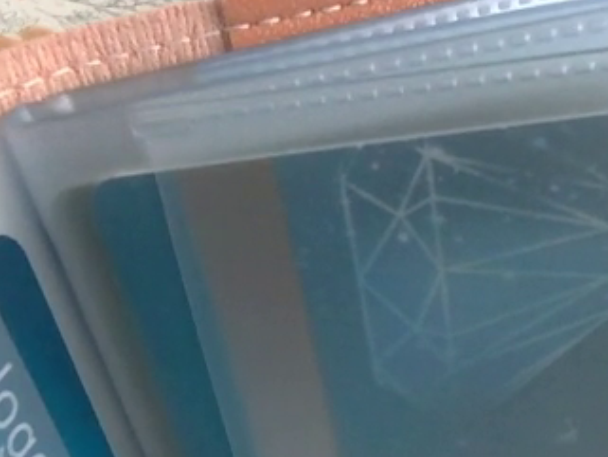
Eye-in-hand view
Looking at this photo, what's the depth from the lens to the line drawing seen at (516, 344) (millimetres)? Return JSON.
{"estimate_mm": 72}
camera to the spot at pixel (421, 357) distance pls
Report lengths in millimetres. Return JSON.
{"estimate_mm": 75}
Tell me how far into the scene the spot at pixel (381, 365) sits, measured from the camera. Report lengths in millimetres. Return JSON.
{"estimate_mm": 76}
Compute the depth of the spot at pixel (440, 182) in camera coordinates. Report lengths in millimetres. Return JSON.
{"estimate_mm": 67}
